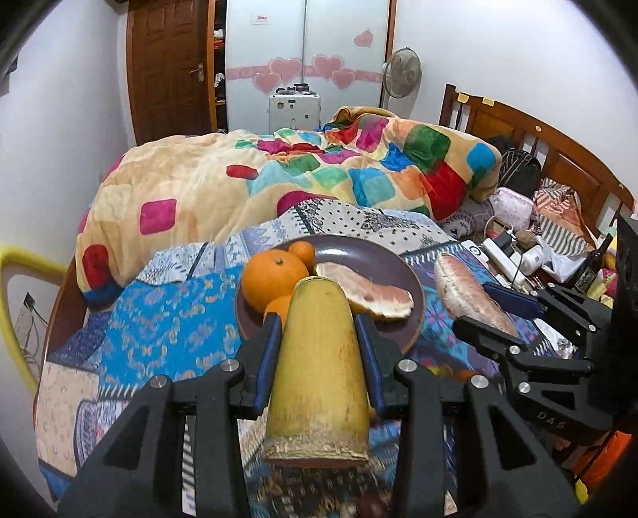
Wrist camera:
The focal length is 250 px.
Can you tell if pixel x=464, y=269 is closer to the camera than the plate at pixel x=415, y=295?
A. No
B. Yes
B
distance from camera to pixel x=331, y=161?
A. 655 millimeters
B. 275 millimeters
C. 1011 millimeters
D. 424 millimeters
A
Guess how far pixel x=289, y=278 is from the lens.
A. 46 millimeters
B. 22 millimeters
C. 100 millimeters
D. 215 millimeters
D
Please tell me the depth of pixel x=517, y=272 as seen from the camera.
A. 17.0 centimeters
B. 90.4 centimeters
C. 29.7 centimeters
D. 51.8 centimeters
D
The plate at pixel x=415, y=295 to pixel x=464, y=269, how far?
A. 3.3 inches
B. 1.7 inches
A
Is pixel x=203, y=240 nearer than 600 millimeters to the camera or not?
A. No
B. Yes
B
